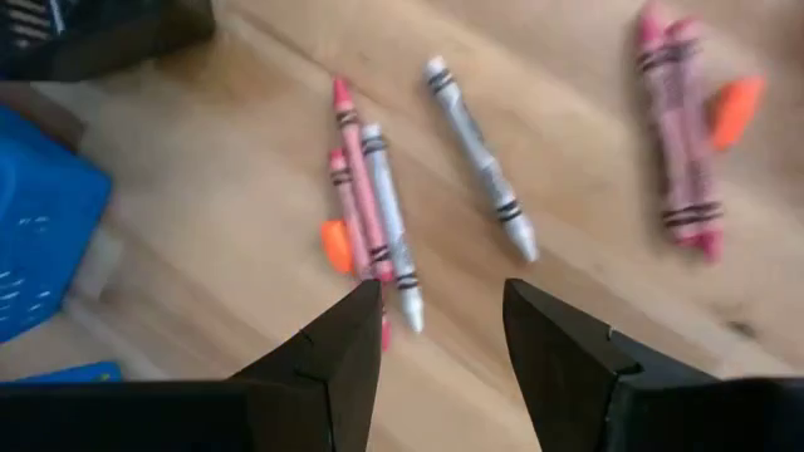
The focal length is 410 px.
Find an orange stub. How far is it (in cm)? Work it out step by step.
Location: (333, 227)
Opposite edges: (330, 220), (342, 273)
Size in the image = √((342 - 330)² + (273 - 220)²) = 54 px
Real size ≈ 2.5 cm
Depth = focal length · real size / size in the image = 410 · 2.5 / 54 = 19.0 cm
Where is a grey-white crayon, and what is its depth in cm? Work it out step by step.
Location: (442, 83)
Opposite edges: (429, 61), (535, 258)
Size in the image = √((535 - 429)² + (258 - 61)²) = 224 px
Real size ≈ 9.5 cm
Depth = focal length · real size / size in the image = 410 · 9.5 / 224 = 17.4 cm
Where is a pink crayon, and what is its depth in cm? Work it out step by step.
Location: (344, 106)
Opposite edges: (337, 78), (386, 282)
Size in the image = √((386 - 337)² + (282 - 78)²) = 210 px
Real size ≈ 9.4 cm
Depth = focal length · real size / size in the image = 410 · 9.4 / 210 = 18.4 cm
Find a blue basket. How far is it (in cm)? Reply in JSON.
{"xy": [54, 187], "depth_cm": 17.3}
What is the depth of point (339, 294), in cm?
19.2
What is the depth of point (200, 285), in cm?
20.7
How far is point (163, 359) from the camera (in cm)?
21.4
